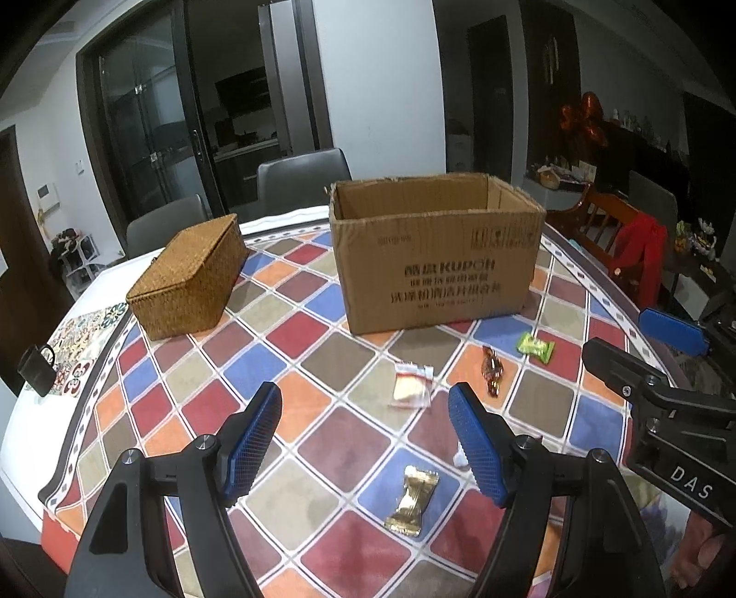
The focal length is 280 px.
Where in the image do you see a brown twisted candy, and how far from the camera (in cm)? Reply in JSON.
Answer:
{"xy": [492, 370], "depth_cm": 26.7}

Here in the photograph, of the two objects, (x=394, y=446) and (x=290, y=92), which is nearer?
(x=394, y=446)

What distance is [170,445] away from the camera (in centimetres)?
24.7

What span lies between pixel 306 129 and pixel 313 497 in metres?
1.605

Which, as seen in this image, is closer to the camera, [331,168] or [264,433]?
[264,433]

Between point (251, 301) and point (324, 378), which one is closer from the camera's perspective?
point (324, 378)

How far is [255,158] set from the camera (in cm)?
292.0

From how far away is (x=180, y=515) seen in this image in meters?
0.184

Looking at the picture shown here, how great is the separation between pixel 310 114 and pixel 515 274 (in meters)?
1.391

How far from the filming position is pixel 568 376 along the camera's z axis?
26.1 centimetres

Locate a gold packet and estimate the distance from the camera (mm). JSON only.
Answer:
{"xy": [412, 499], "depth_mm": 192}

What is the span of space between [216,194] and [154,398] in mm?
1512

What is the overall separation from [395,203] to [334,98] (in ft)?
3.791

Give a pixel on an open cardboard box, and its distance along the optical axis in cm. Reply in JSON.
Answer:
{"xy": [437, 258], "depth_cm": 27.9}

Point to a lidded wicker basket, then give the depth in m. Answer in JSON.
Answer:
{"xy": [189, 276], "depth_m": 0.341}

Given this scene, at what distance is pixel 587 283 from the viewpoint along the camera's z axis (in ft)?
1.240

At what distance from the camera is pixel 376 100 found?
1114 millimetres

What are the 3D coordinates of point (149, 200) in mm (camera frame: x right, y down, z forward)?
(-1427, -747, 1365)

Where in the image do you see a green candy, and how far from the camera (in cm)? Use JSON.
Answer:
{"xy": [536, 347], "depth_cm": 28.5}

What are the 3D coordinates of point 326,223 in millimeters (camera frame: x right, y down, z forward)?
(-90, -209, 637)

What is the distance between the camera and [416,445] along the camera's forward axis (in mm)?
238

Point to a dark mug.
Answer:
(38, 375)

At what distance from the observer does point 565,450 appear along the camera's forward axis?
0.657 ft
